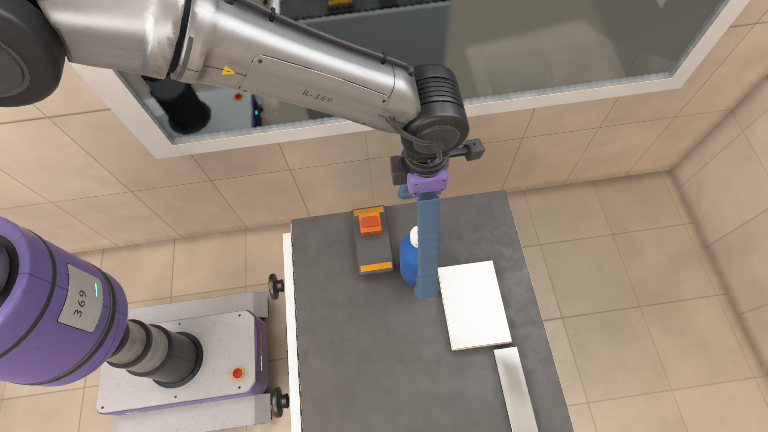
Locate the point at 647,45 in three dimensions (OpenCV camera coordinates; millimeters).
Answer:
(754, -488, 1317)

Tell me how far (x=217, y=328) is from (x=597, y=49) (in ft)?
5.142

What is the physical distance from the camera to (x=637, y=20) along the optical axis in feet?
4.019

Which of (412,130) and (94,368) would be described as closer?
(412,130)

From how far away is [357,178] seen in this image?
186.9 cm

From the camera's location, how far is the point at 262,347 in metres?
1.760

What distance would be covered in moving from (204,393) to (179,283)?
0.605 m

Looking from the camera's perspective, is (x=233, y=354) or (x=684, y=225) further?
(x=684, y=225)

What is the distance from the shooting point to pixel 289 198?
194.1cm

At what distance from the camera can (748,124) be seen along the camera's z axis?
1713 mm

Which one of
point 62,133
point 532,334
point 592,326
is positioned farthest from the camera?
point 592,326

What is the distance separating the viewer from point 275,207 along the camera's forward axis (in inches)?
78.57

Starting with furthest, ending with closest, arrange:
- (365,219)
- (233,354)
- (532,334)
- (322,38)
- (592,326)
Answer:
(592,326) → (233,354) → (365,219) → (532,334) → (322,38)

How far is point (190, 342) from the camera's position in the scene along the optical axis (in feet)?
5.421

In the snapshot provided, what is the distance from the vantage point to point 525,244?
2058 mm

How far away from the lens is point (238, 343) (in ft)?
5.526

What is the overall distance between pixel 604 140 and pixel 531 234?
49.9cm

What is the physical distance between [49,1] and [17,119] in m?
1.255

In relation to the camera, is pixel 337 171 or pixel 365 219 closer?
pixel 365 219

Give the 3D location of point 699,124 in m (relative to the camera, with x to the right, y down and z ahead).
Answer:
(1.269, -0.368, 1.851)

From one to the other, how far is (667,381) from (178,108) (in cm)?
199.3

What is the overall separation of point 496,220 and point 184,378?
1226 millimetres

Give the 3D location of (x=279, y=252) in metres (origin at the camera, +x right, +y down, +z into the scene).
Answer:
(-0.474, 0.166, 2.088)
